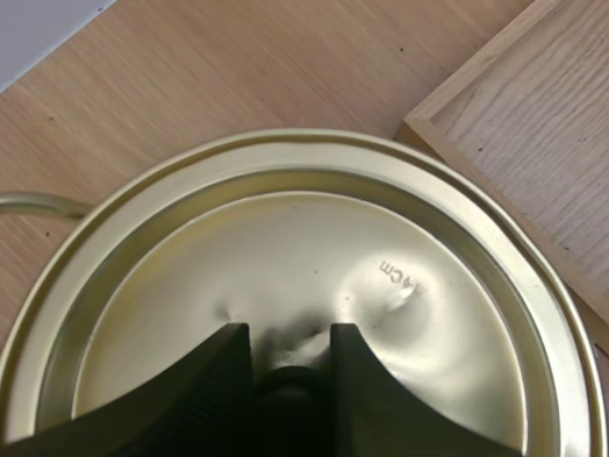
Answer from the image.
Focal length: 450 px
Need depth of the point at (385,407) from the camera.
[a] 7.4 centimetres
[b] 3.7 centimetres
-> a
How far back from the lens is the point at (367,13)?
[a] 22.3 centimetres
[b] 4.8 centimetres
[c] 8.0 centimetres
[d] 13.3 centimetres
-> a
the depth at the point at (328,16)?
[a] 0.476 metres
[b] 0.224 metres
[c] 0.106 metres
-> b
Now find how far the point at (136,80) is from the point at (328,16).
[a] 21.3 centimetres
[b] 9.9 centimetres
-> b
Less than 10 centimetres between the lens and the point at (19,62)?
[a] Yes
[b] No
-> b
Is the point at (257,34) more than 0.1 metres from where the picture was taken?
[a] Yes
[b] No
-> a
